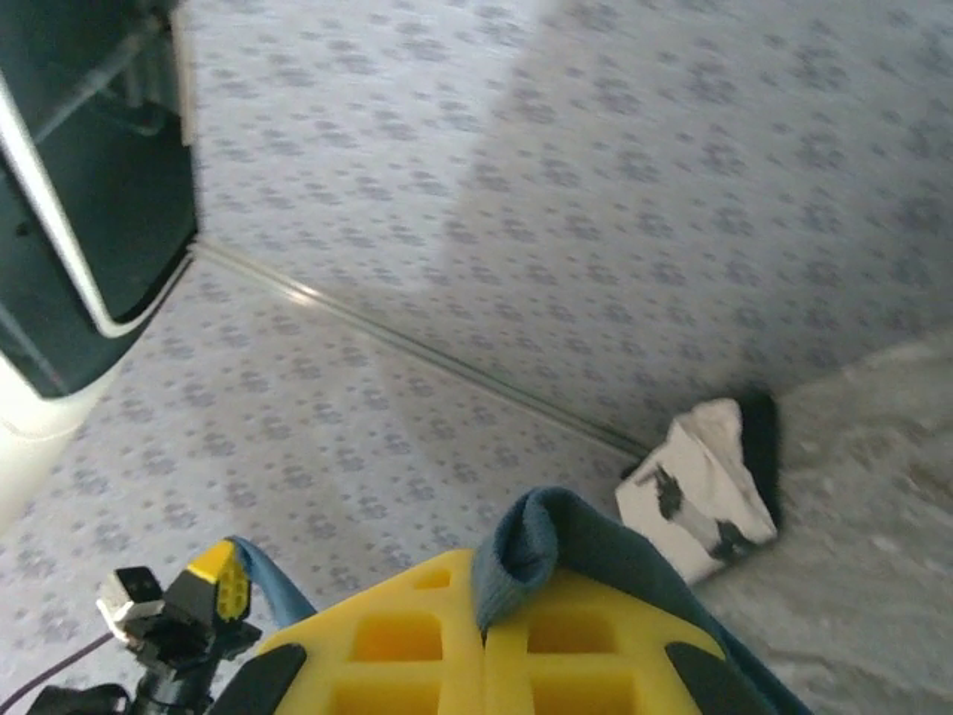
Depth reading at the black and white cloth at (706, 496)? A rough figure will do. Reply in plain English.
The camera depth at the black and white cloth at (706, 496) is 83 centimetres.
